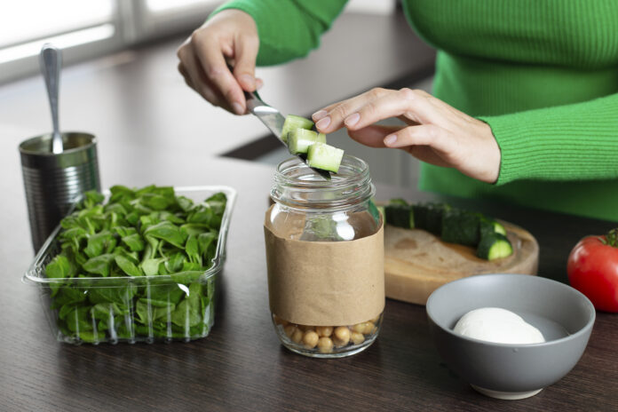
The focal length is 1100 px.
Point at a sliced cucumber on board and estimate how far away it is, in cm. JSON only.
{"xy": [452, 225], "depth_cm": 95.3}
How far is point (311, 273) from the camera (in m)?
0.78
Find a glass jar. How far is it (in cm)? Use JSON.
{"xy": [325, 260], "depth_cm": 77.8}
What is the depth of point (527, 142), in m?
0.89
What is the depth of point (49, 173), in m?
0.95
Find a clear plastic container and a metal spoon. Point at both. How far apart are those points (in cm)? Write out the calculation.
Clear plastic container: at (133, 296), depth ~ 81.7 cm
Metal spoon: at (52, 87), depth ~ 97.6 cm
Offset across the image ~ 19.7 cm
Depth offset = 97.6 - 81.7 = 15.9 cm
Distance = sqrt(offset across the image**2 + depth offset**2) = sqrt(19.7**2 + 15.9**2) = 25.3 cm
